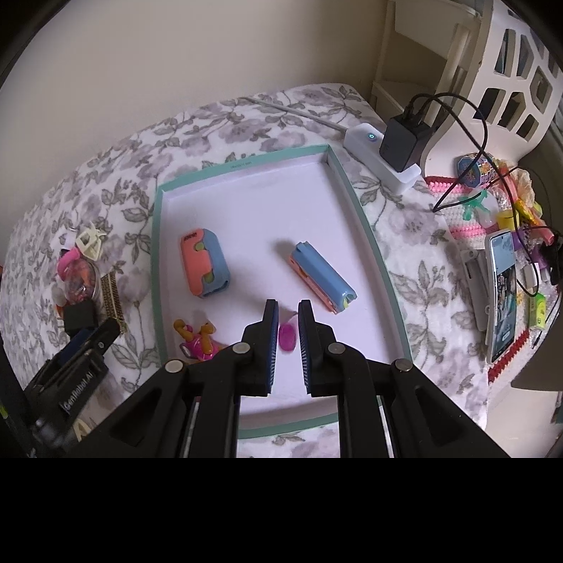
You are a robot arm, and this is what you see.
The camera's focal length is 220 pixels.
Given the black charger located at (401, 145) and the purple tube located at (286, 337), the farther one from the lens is the black charger.
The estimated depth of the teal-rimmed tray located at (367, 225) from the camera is 207 mm.
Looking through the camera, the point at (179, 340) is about 188 mm away.
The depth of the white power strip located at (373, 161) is 260 mm.
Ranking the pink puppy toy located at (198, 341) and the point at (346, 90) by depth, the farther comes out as the point at (346, 90).
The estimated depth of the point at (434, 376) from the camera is 152 mm.
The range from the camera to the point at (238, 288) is 211 mm.
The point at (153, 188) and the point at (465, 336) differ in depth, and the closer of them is the point at (465, 336).
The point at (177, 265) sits 226 mm from the camera.
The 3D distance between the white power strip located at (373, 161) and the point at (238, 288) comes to 225 mm.
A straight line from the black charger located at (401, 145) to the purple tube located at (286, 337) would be 234 mm long.
